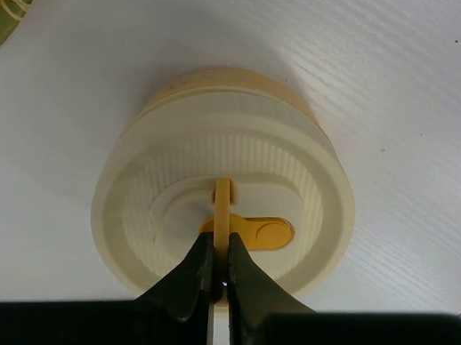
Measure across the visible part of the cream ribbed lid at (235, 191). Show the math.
Physical size ≈ 10.4 cm
Opposite edges: (96, 190), (351, 193)
Size in the image = √((351 − 96)² + (193 − 190)²) = 255 px
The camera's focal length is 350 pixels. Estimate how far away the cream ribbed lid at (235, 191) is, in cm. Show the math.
Distance from the camera = focal length × physical size ÷ size in the image = 350 × 10.4 ÷ 255 = 14.3 cm
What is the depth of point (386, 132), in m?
0.192
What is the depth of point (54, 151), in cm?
21.5
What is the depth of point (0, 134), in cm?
21.1
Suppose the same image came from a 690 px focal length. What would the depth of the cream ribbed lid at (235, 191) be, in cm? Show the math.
Distance from the camera = focal length × physical size ÷ size in the image = 690 × 10.4 ÷ 255 = 28.1 cm
